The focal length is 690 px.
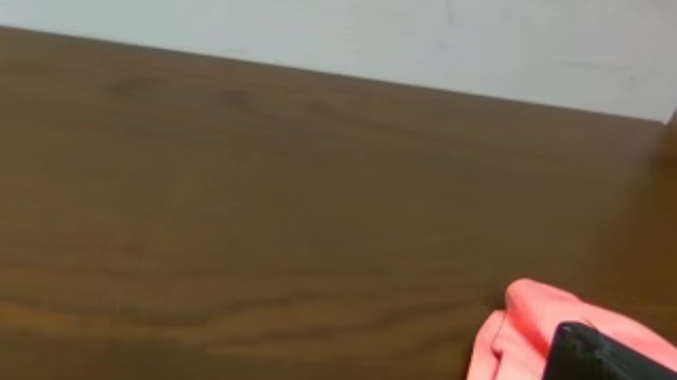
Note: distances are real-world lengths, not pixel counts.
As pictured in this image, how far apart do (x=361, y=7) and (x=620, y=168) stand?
0.258m

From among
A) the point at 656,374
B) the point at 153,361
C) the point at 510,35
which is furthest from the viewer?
the point at 510,35

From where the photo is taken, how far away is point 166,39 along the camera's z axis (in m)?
0.586

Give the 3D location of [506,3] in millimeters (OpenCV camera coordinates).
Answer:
(148, -169, 648)

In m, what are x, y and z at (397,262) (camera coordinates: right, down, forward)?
(0.033, 0.042, 0.433)

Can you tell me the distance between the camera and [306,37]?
24.34 inches

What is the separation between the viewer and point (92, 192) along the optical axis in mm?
397

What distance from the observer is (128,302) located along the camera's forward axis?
1.103ft

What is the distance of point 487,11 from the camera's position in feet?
2.123

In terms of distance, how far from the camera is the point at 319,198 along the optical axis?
1.527 feet

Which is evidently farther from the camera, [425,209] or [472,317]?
[425,209]

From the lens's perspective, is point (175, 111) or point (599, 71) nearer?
point (175, 111)

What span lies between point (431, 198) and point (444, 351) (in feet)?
0.492

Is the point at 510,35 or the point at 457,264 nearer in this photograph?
the point at 457,264

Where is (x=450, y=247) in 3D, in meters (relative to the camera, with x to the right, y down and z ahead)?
(0.068, 0.035, 0.463)

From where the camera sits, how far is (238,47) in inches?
23.91

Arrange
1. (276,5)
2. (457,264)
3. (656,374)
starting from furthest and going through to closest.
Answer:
1. (276,5)
2. (457,264)
3. (656,374)

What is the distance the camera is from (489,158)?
1.921 ft

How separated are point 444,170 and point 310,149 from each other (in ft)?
0.341

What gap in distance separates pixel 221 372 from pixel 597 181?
0.397 meters

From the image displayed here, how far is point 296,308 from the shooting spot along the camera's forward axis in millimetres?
371

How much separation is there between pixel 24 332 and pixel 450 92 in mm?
486

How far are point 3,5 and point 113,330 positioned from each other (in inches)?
14.02
